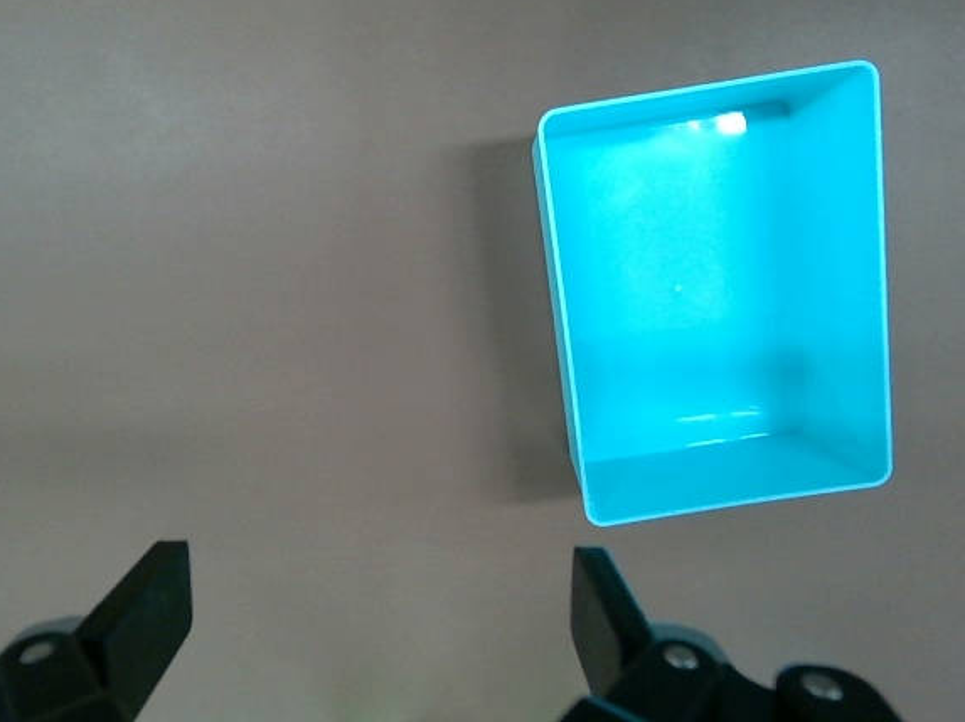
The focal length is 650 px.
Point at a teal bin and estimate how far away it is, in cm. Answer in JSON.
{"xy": [696, 285], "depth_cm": 57.9}
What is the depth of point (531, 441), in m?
0.606
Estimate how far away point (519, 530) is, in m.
0.620
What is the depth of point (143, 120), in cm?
55.9
